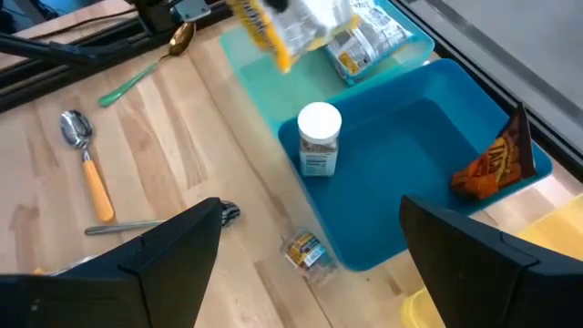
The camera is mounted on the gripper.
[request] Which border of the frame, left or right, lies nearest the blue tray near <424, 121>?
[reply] Right.
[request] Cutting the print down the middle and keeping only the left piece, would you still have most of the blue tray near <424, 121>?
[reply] No.
